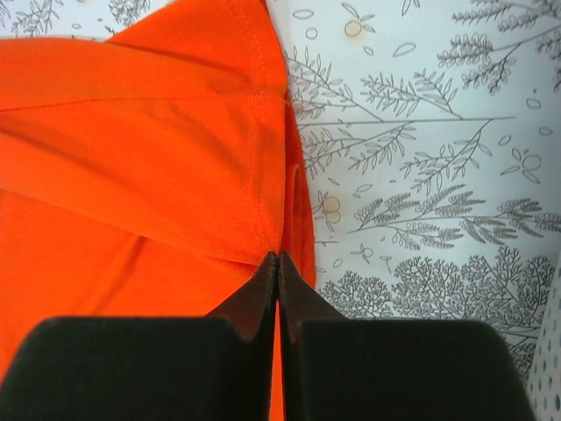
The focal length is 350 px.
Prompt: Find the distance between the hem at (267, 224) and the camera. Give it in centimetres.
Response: 19.0 centimetres.

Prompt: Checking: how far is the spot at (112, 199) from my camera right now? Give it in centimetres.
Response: 22.0 centimetres.

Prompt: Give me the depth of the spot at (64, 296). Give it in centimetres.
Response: 26.6 centimetres.

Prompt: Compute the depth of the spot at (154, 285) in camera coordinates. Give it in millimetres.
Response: 241 millimetres.

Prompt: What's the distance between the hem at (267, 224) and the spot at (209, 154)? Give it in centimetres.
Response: 5.4 centimetres.

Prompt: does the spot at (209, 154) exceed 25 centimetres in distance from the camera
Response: No.

